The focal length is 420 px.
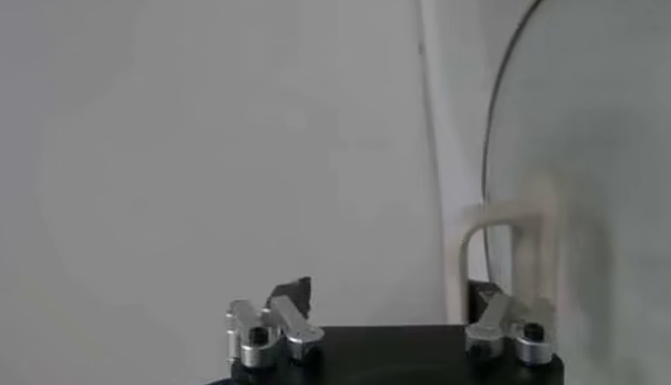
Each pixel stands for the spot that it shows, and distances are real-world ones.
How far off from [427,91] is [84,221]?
45.1 centimetres

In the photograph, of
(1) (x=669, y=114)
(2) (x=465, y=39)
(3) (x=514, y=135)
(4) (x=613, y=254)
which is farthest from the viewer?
(2) (x=465, y=39)

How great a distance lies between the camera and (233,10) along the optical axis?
0.473 meters

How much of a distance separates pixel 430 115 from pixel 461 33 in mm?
158

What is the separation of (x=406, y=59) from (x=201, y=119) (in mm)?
252

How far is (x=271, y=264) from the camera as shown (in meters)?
0.546

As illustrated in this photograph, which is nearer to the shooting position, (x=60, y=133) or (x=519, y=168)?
(x=519, y=168)

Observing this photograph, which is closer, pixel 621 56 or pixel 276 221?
pixel 621 56

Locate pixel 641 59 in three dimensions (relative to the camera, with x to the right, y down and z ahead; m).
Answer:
(0.116, -0.050, 0.151)

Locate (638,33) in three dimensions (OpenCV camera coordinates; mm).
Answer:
(114, -60, 150)

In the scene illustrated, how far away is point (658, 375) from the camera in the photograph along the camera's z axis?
167mm

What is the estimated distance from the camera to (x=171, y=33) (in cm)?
47.9

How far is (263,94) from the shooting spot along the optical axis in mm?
495

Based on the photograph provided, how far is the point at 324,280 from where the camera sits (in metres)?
0.551

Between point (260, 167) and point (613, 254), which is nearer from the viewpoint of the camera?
point (613, 254)

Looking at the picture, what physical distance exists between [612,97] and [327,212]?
0.386 meters

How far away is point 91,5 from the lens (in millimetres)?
472

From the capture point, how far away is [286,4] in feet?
1.547

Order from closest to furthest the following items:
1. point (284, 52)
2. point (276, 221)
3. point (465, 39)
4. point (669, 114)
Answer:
1. point (669, 114)
2. point (465, 39)
3. point (284, 52)
4. point (276, 221)

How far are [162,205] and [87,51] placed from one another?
19.3 centimetres

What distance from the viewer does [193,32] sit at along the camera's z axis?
1.571 feet

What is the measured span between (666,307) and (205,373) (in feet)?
1.867

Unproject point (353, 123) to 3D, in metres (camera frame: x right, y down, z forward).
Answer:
(0.022, -0.084, 0.503)
